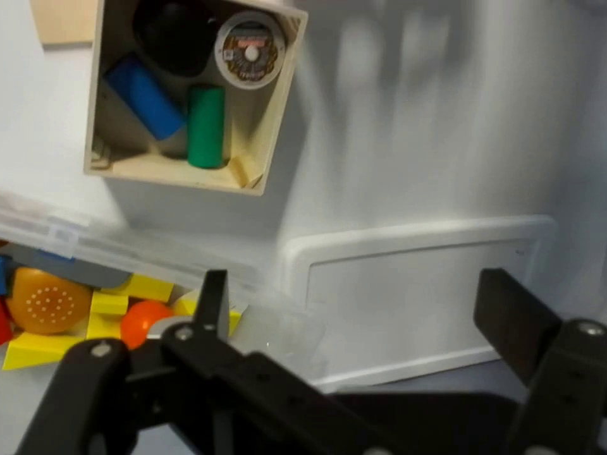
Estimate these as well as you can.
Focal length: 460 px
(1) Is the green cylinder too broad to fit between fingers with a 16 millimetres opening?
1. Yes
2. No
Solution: 1. Yes
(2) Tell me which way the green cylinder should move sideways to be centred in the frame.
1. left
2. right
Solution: 2. right
